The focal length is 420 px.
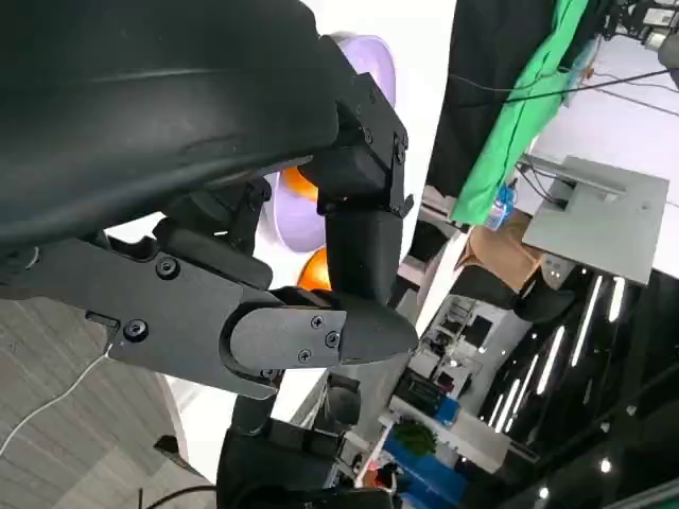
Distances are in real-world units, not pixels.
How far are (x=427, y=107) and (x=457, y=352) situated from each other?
18.905ft

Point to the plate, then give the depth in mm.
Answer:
[366, 64], 364 mm

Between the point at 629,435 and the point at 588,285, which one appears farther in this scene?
the point at 588,285

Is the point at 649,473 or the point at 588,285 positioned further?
the point at 588,285

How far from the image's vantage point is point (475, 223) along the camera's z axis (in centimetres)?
99.8

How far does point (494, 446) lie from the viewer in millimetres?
5255

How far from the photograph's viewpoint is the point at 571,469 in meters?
3.700

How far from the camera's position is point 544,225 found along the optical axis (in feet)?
4.341

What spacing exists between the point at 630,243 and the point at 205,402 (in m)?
1.282

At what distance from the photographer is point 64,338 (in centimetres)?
109.6

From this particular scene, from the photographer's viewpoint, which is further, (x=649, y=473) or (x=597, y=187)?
(x=649, y=473)

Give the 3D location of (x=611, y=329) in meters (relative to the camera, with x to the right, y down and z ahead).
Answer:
(2.933, 0.809, 4.555)

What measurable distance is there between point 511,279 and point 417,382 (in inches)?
196.97

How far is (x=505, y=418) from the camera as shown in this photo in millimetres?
5355

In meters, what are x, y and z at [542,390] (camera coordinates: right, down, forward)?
(2.456, 1.683, 5.160)

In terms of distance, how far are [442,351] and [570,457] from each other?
218.9 cm

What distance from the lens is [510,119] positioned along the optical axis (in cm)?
80.6

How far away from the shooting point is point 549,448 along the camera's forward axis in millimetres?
4581
